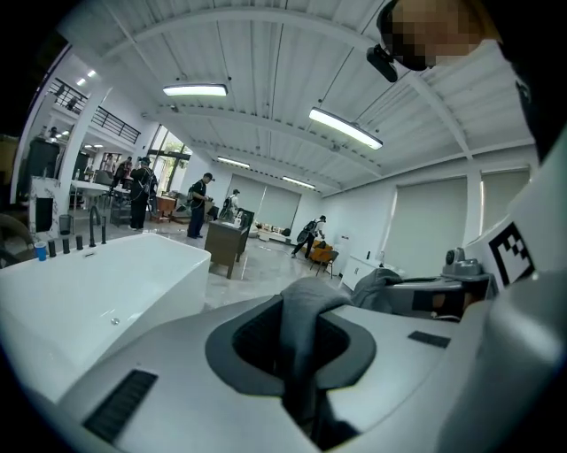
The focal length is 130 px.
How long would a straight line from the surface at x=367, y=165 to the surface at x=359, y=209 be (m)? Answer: 1.28
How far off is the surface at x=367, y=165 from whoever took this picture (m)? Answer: 2.52
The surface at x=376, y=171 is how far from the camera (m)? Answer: 2.57
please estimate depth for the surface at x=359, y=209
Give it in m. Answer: 3.44
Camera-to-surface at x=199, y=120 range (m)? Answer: 2.43
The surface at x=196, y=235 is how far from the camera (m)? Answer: 2.99
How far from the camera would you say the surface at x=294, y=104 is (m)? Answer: 1.69
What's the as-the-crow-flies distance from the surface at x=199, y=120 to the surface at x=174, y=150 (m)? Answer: 2.58
